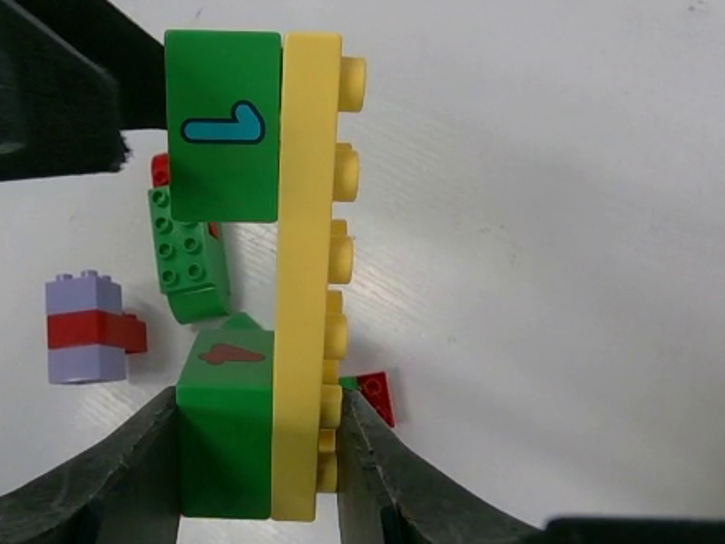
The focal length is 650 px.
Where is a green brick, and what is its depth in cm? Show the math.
Pixel: (186, 253)
Endpoints: (155, 258), (223, 247)
Size in pixels = sqrt((223 - 155)^2 + (258 - 247)^2) = 69 px
Actual size: about 4.1 cm
Depth = focal length * actual size / size in pixels = 650 * 4.1 / 69 = 38.6 cm
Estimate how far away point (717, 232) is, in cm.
34.3
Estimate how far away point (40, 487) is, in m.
0.089
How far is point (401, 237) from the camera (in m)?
0.381
